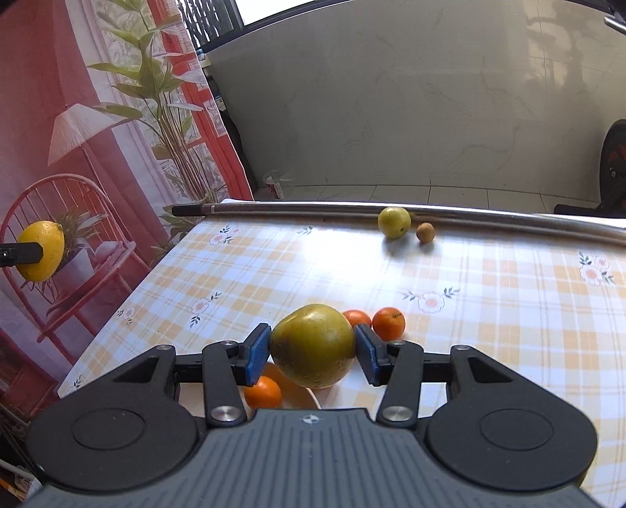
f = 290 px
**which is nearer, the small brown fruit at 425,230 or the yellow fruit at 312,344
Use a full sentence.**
Between the small brown fruit at 425,230 and the yellow fruit at 312,344, the one closer to the camera is the yellow fruit.

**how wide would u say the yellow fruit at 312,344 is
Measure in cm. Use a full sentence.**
The real width of the yellow fruit at 312,344 is roughly 3.8 centimeters.

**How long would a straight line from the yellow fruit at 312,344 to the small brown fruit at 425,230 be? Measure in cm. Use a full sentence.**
Between the yellow fruit at 312,344 and the small brown fruit at 425,230, the distance is 30.9 centimeters.

